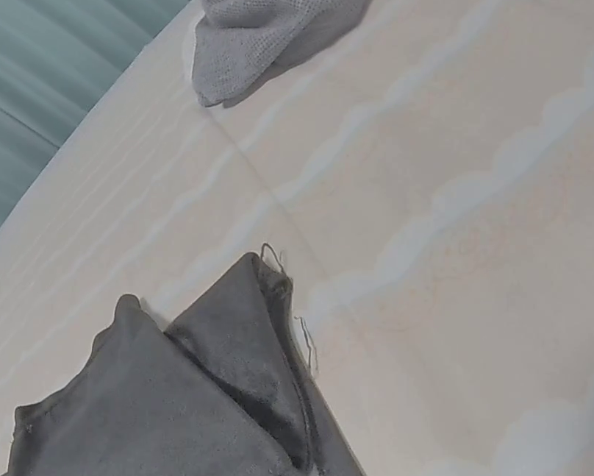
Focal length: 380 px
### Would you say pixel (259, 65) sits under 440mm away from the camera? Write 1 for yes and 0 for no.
1

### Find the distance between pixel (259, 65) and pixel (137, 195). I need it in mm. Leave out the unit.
155

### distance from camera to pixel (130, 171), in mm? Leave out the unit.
397

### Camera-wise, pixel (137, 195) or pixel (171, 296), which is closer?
pixel (171, 296)

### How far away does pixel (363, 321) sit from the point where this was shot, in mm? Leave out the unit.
134

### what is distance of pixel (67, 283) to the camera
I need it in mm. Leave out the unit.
323

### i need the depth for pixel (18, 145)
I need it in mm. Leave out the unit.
1338

